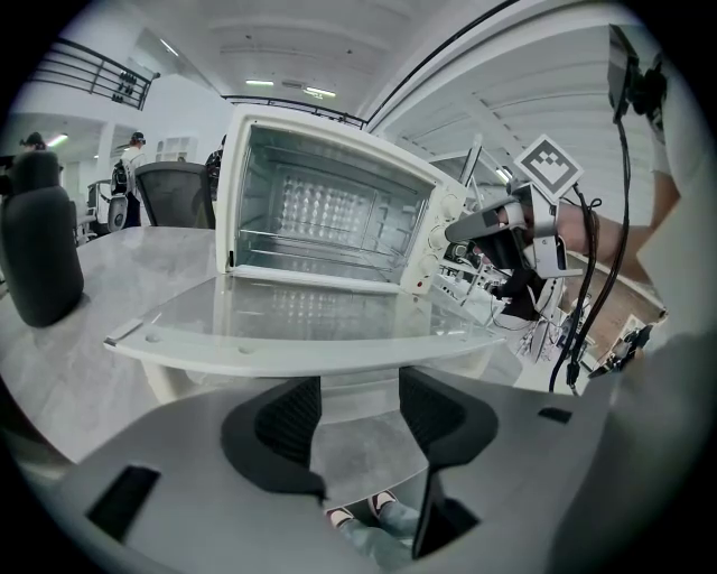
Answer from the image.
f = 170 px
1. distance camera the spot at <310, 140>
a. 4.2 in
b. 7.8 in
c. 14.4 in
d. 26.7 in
b
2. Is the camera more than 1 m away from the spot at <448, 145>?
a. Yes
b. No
a
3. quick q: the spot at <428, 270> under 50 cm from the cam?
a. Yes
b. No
a
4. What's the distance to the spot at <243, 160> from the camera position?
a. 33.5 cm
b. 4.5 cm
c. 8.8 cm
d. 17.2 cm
d
